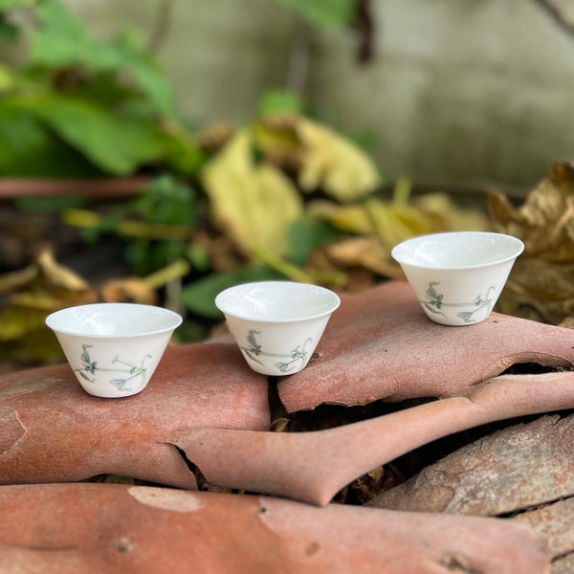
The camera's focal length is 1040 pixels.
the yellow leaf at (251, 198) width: 6.6 cm
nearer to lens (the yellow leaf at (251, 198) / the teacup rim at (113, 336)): The teacup rim
